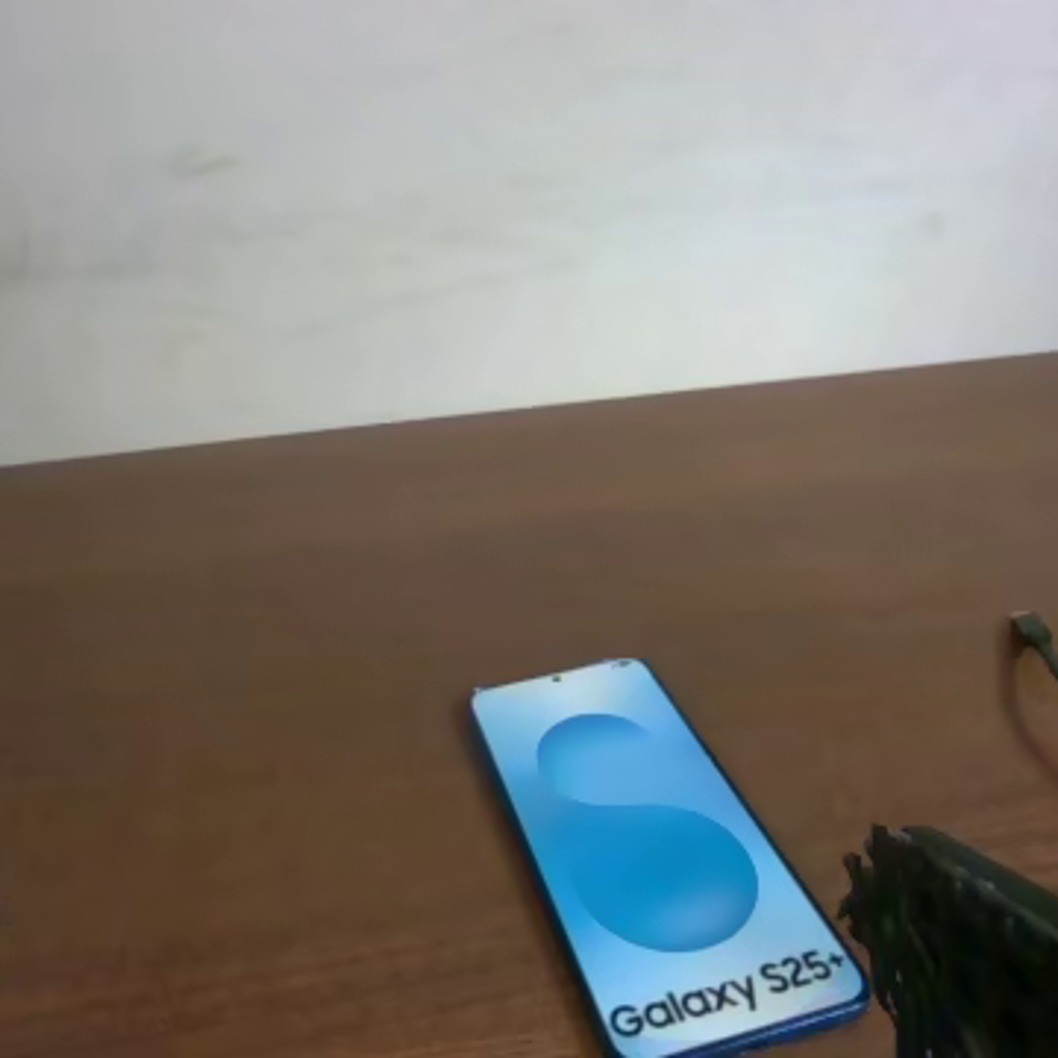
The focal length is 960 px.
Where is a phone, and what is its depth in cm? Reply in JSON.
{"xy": [715, 965], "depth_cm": 27.0}
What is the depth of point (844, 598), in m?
0.428
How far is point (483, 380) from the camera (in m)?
0.623
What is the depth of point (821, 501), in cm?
50.4
